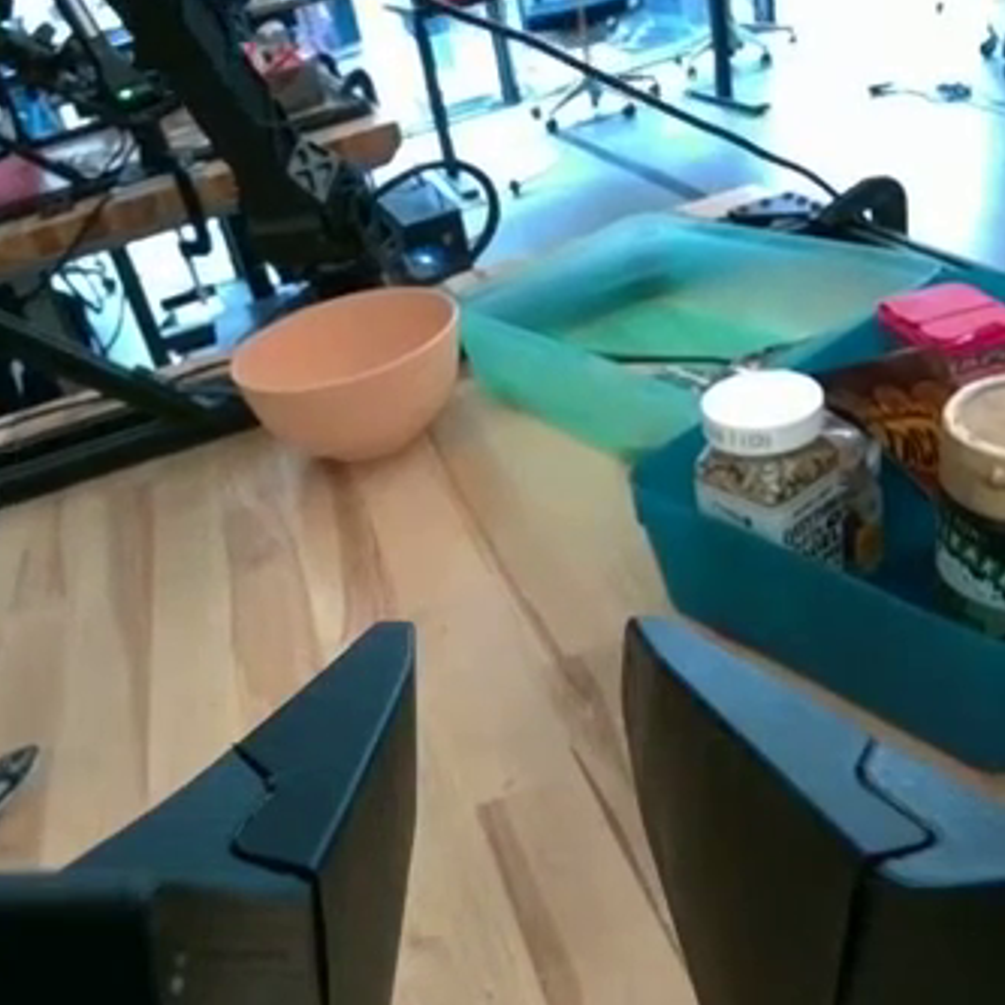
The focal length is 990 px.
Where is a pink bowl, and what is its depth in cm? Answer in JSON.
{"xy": [372, 390], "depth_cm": 57.6}
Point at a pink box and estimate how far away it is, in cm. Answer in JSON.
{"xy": [949, 318], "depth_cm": 44.3}
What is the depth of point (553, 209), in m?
3.66
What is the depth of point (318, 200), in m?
0.64
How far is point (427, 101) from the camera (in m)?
4.10
